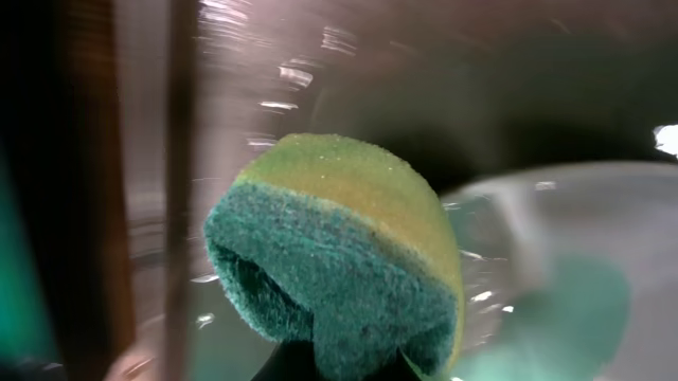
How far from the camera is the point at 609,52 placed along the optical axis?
0.097 metres

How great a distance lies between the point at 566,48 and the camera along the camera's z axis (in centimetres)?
9.8

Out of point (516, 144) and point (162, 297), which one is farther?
point (162, 297)

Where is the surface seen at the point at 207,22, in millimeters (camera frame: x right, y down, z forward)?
(-40, -51, 103)

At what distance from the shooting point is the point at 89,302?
0.526 feet

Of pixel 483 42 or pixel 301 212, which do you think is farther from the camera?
pixel 483 42

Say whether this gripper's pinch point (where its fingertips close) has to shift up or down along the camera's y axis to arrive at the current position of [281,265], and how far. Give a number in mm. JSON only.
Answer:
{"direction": "up", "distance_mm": 18}

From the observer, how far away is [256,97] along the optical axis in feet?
0.369

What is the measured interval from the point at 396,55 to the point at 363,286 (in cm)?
7.0

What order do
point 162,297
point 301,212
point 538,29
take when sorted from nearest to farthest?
point 301,212
point 538,29
point 162,297

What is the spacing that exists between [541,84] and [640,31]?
1.06 inches

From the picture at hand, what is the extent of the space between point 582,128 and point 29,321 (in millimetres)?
254

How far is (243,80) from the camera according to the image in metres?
0.110

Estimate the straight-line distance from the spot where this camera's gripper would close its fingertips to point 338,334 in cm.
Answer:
2.6

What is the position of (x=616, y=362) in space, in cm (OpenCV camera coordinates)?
(11.7, 7.3, 14.5)

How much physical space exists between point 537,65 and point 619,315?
107 mm

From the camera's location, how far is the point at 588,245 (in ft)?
0.402

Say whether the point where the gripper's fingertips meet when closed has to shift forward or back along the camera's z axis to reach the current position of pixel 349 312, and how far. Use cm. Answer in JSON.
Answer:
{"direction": "back", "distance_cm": 2.6}

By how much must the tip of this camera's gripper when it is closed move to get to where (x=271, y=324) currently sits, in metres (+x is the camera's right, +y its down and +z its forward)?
(-0.016, -0.001, -0.011)

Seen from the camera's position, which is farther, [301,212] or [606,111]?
[606,111]

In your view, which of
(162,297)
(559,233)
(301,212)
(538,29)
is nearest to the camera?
(301,212)

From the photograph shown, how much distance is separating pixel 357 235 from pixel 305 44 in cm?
6.6

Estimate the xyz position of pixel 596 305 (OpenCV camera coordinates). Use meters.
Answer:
(0.100, 0.045, 0.133)

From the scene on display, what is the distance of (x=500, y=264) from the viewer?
0.129 metres

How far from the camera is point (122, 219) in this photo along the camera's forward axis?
0.453 feet

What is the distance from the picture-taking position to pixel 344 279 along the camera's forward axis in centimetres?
6.8

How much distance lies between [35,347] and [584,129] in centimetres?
26.6
